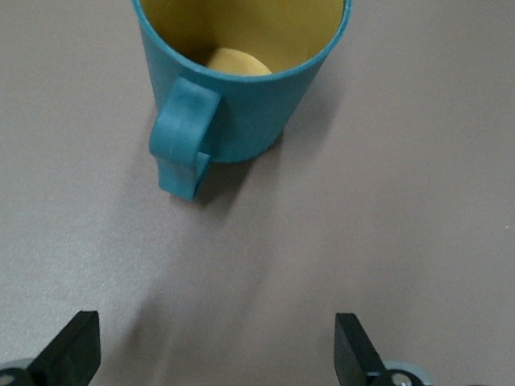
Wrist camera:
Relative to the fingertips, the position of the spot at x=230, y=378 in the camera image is lower.
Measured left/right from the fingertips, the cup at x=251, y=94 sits 1.3 centimetres to the right.
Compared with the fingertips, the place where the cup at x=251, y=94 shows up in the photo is higher.
